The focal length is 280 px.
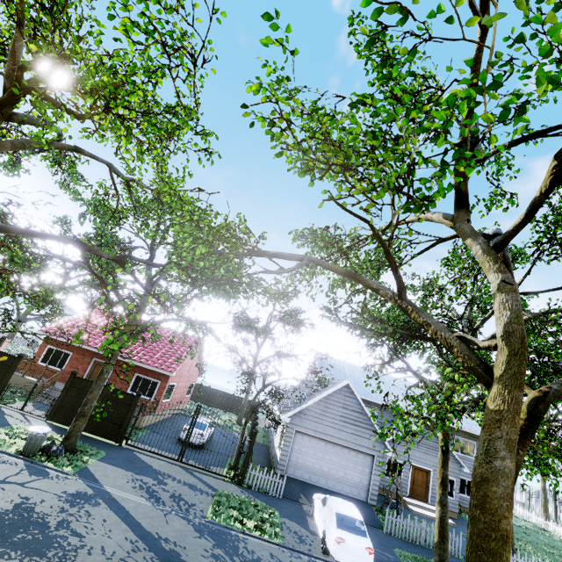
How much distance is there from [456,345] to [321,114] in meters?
5.68

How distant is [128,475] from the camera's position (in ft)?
38.9

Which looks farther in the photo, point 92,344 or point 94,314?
point 94,314

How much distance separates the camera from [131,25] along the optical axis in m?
5.07

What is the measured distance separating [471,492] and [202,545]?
30.1 feet

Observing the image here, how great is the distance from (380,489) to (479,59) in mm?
25120

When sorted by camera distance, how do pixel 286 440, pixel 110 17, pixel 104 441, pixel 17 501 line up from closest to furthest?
pixel 110 17 → pixel 17 501 → pixel 104 441 → pixel 286 440

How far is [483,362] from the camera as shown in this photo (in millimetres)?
4488

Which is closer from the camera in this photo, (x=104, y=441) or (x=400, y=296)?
(x=400, y=296)

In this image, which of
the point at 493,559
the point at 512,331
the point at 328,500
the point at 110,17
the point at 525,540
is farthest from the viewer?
the point at 525,540

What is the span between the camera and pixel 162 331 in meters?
26.1

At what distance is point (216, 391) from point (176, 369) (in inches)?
698

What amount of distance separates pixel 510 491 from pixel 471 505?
523mm

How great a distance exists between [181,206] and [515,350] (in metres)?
8.69

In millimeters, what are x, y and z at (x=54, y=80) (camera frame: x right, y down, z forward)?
(-4869, -4304, 6027)

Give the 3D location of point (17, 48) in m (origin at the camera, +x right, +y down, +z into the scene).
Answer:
(-6.94, -6.11, 7.39)

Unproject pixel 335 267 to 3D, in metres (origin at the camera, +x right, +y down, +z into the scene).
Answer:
(1.33, -0.33, 6.91)

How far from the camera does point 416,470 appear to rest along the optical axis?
2133 cm

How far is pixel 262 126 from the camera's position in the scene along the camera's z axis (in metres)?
4.64

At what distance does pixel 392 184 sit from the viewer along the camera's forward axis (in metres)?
3.89

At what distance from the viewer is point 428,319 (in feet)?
17.4

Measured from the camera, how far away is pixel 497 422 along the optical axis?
154 inches
